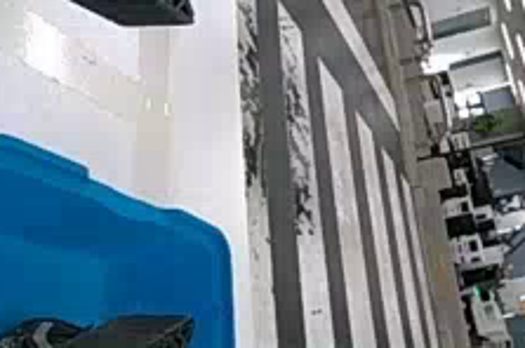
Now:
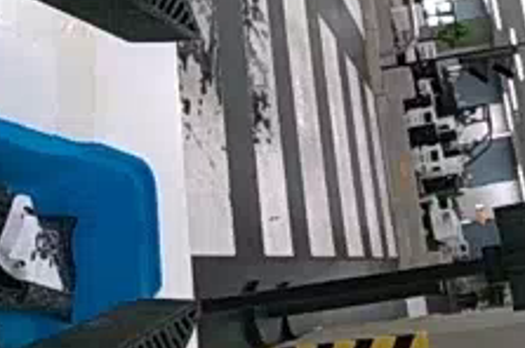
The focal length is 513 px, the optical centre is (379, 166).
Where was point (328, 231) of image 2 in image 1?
[370, 326]
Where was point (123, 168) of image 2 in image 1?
[201, 237]
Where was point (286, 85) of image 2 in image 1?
[326, 178]
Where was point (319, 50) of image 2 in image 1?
[356, 144]
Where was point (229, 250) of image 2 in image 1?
[272, 346]
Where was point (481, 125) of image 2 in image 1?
[519, 214]
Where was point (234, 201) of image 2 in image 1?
[277, 294]
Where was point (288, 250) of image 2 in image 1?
[330, 346]
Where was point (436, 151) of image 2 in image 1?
[475, 241]
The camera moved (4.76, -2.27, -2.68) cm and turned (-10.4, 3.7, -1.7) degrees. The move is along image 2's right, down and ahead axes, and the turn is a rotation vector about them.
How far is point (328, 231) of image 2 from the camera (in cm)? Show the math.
In image 1: (370, 326)
Lens distortion: small
With the camera's turn undone = (370, 326) rotated by (10.4, -3.7, 1.7) degrees = (334, 228)
Shift in x = 334 − 328 = 6 px, too small to triangulate
Depth by eye ≈ 383.7 cm
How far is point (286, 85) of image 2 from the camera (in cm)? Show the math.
In image 1: (326, 178)
Lens distortion: small
With the camera's turn undone = (326, 178) rotated by (10.4, -3.7, 1.7) degrees = (292, 82)
Shift in x = 292 − 286 = 6 px, too small to triangulate
Depth by eye ≈ 347.0 cm
